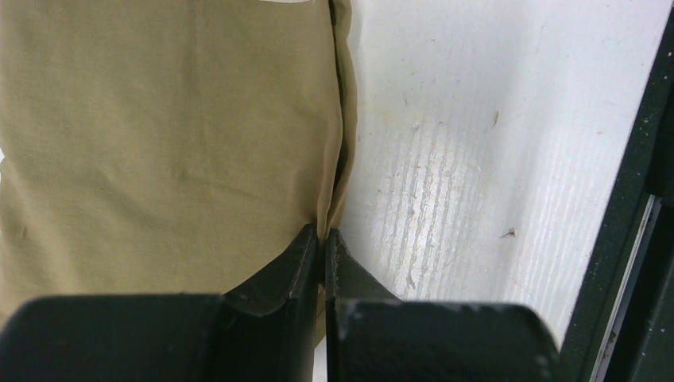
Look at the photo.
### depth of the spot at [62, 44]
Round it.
14 centimeters

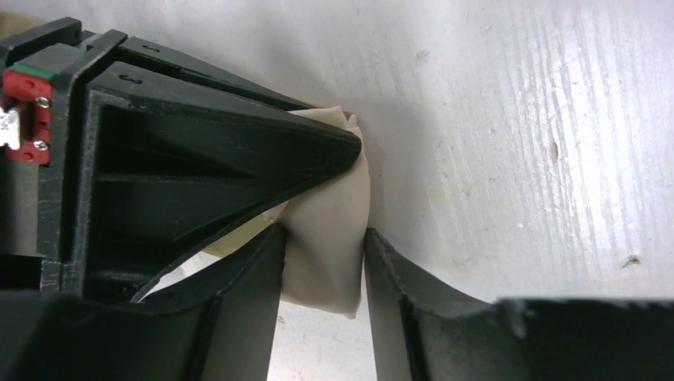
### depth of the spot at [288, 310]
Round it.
18 centimeters

